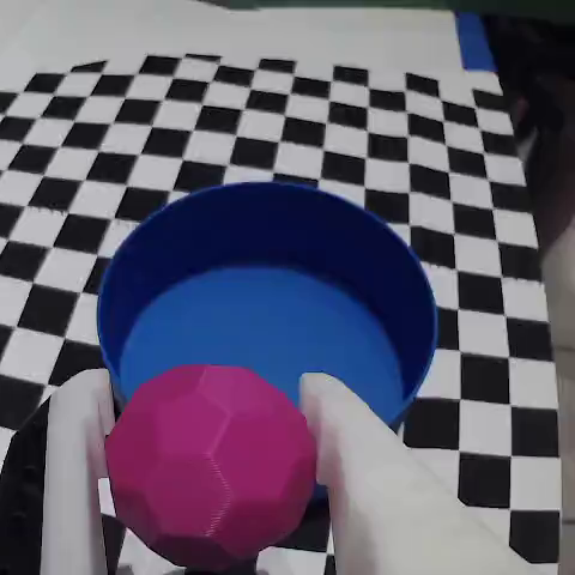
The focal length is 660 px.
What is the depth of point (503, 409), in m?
0.214
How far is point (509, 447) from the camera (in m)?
0.205
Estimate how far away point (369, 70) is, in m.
0.348
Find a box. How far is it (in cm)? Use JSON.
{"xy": [270, 288], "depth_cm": 24.5}
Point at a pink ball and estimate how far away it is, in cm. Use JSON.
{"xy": [211, 466], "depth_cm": 9.4}
